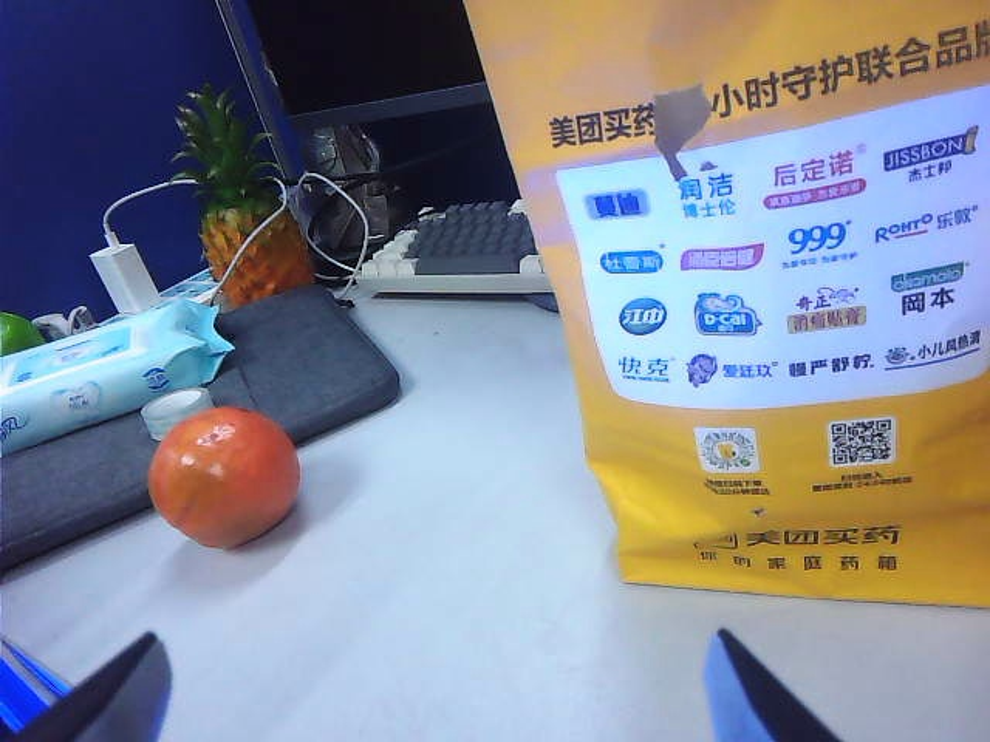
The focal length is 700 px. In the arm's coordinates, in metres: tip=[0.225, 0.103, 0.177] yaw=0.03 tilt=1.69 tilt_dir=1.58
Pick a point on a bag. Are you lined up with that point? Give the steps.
Bag: at (774, 309)
Where the gripper would land if lowered vertically: below the picture
Offset right in the picture ≈ 0.085 m
Offset up in the picture ≈ 0.130 m
Picture right, in the arm's axes = (cos(yaw), sin(yaw)) = (cos(0.03), sin(0.03)) = (1.000, 0.030)
Picture up, in the arm's axes = (-sin(yaw), cos(yaw)) = (-0.030, 1.000)
Move = offset right × picture right + offset up × picture up = 0.085 × (1.000, 0.030) + 0.130 × (-0.030, 1.000) = (0.081, 0.133) m
Goal = tip + move = (0.225, 0.103) + (0.081, 0.133) = (0.306, 0.236) m
Length of the move = √(0.081² + 0.133²) = 0.156 m
Lined up (within 0.02 m)? 0.156 ≥ 0.02, so no
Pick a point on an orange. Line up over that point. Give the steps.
Orange: at (225, 478)
Where the gripper would land if lowered vertically: below the picture
Offset right in the picture ≈ -0.173 m
Offset up in the picture ≈ 0.241 m
Picture right, in the arm's axes = (cos(yaw), sin(yaw)) = (cos(0.03), sin(0.03)) = (1.000, 0.030)
Picture up, in the arm's axes = (-sin(yaw), cos(yaw)) = (-0.030, 1.000)
Move = offset right × picture right + offset up × picture up = -0.173 × (1.000, 0.030) + 0.241 × (-0.030, 1.000) = (-0.180, 0.236) m
Goal = tip + move = (0.225, 0.103) + (-0.180, 0.236) = (0.045, 0.339) m
Length of the move = √((-0.180)² + 0.236²) = 0.297 m
Lined up to begin with (within 0.02 m)? 0.297 ≥ 0.02, so no
